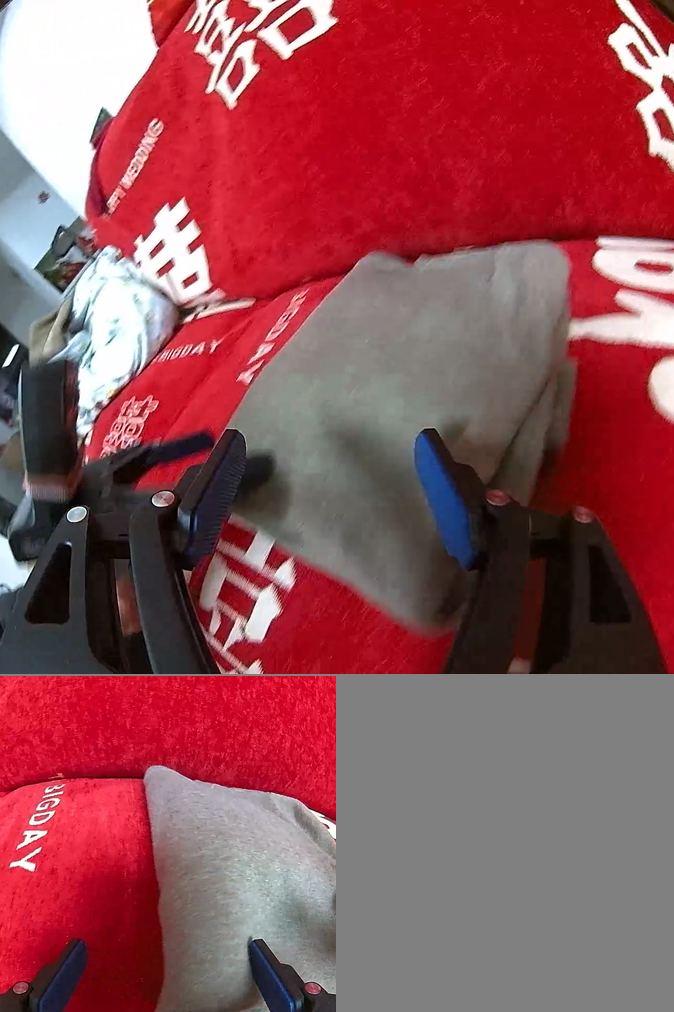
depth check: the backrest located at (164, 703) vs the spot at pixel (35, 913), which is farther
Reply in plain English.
The more distant is the backrest located at (164, 703).
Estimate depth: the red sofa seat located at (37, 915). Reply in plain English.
I'd say 6.2 inches.
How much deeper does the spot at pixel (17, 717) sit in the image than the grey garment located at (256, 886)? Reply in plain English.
The spot at pixel (17, 717) is 4.2 inches farther back.
